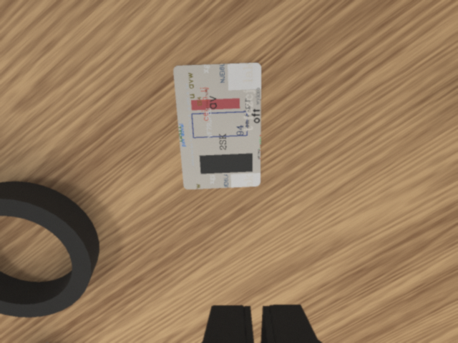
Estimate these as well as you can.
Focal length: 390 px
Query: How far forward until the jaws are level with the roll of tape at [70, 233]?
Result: Approximately 140 mm
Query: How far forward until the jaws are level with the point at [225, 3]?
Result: Approximately 162 mm
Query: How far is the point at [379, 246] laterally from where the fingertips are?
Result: Right: 114 mm
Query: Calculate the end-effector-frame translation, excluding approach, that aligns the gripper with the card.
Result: Left: 10 mm, then up: 11 mm
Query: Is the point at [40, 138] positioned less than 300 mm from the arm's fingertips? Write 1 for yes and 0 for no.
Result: 1
